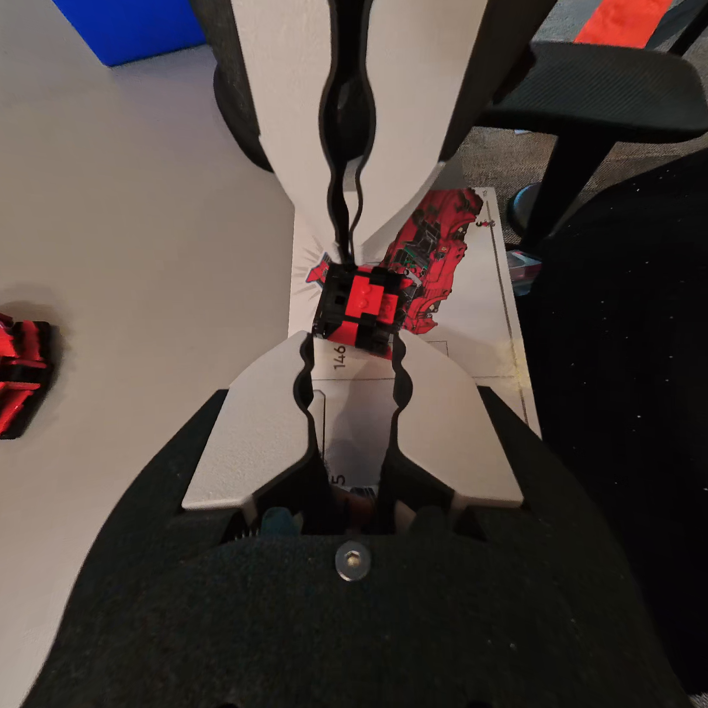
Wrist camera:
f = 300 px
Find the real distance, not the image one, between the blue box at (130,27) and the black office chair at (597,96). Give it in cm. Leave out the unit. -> 37.8
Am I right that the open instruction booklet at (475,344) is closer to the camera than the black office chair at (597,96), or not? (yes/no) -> Yes
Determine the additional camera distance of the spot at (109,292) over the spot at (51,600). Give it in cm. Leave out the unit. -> 4.5
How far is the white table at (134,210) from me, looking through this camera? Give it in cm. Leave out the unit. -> 19.3
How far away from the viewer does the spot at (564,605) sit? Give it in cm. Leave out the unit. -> 4.5
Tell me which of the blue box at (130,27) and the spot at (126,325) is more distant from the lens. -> blue box at (130,27)
